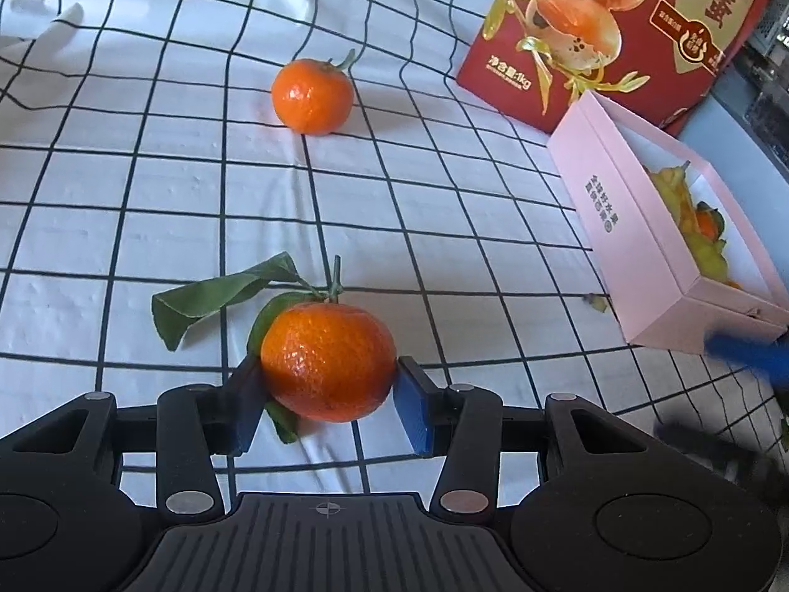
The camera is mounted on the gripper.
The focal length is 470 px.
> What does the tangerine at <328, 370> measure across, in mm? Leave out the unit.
40
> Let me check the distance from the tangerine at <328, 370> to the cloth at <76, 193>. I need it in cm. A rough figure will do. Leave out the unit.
15
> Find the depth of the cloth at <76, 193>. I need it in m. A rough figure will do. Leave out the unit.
0.20
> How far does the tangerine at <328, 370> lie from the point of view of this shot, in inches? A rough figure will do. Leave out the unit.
5
